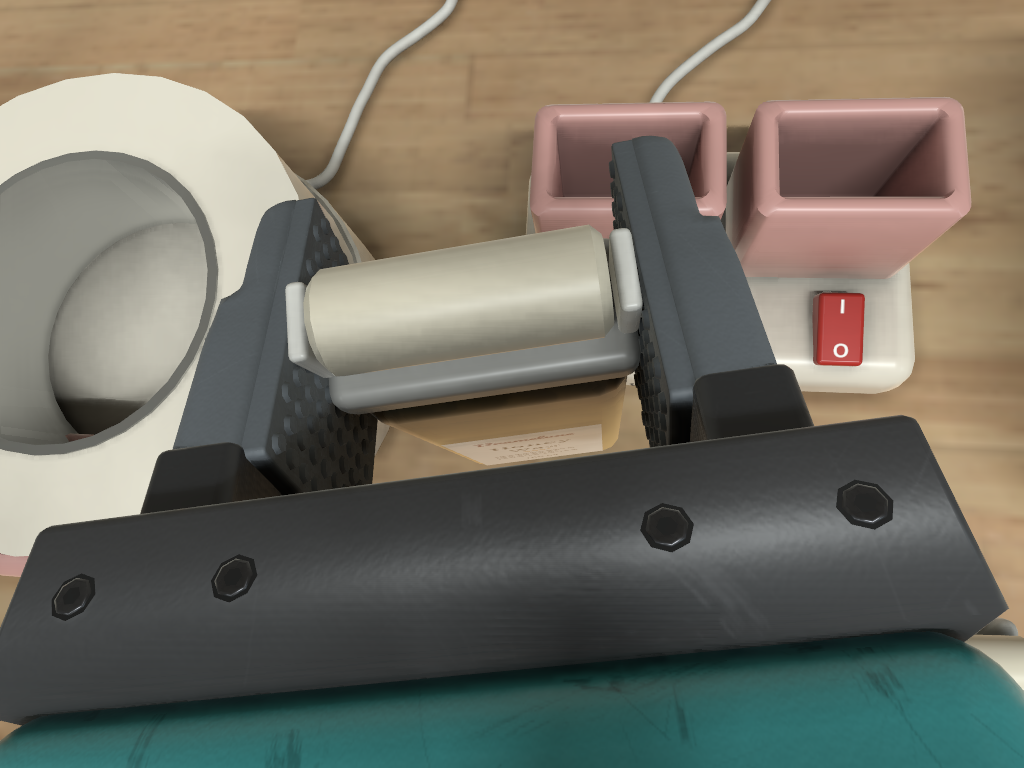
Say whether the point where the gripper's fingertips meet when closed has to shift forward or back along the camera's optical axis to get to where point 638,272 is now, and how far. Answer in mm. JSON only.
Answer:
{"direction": "back", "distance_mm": 33}

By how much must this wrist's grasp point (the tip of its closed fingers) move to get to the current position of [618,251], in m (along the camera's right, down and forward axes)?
(0.020, 0.008, -0.038)

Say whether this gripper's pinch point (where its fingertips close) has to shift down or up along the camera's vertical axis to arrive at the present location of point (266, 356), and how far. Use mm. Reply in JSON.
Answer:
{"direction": "down", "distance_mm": 22}

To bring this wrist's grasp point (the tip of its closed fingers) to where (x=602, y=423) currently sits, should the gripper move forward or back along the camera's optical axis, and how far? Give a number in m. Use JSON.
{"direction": "forward", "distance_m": 0.021}

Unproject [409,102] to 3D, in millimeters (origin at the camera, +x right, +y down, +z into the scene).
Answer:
(-58, -158, 377)

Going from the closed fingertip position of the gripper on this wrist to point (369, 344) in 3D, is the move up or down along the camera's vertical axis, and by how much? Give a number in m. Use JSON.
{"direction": "down", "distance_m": 0.020}

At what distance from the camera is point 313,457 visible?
9.9 centimetres

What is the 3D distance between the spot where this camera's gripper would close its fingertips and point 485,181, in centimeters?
24.7

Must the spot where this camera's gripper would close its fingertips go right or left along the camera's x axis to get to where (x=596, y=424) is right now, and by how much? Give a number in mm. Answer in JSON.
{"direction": "right", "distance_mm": 24}

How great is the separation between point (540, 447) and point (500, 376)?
0.077m

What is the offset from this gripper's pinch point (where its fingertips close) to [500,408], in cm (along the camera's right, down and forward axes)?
(0.4, 3.0, -1.2)

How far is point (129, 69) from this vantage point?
40.5 cm

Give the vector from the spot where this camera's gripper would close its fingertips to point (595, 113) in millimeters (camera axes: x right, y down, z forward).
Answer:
(37, -74, 119)

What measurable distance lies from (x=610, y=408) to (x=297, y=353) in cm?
6.4

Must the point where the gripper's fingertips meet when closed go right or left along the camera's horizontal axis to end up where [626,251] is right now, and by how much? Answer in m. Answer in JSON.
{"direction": "right", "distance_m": 0.021}

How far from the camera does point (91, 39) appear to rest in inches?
16.29

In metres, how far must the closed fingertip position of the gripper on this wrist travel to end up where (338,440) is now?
0.046

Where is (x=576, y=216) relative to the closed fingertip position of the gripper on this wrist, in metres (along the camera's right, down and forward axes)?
(0.029, -0.035, 0.114)

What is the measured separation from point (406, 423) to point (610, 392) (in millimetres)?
36

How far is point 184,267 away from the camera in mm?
304
